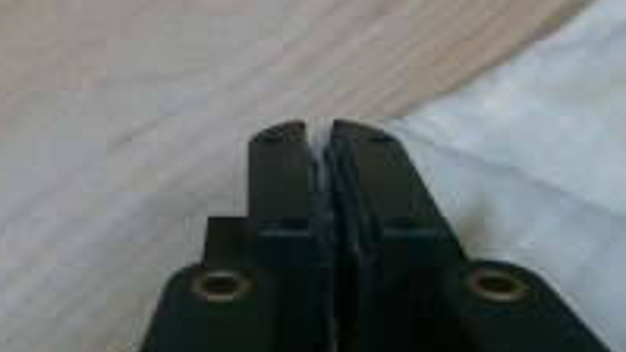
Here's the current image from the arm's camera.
<question>Which of the spot at (438, 171) or the spot at (300, 168) is the shorter distance from the camera? Reply in plain English.</question>
<answer>When the spot at (438, 171) and the spot at (300, 168) are compared by distance to the camera, the closer is the spot at (300, 168).</answer>
<question>Depth to the spot at (407, 139), please. Reply in plain English.</question>
<answer>The estimated depth of the spot at (407, 139) from the camera is 131 millimetres.</answer>
<question>For this image, determine the depth of the spot at (193, 102). Reply in plain English.</question>
<answer>The estimated depth of the spot at (193, 102) from the camera is 141 millimetres.</answer>
<question>Along the viewing direction, how far away is the spot at (133, 171)? Reply in plain English.</question>
<answer>Relative to the camera, the spot at (133, 171) sits at a depth of 134 millimetres.</answer>
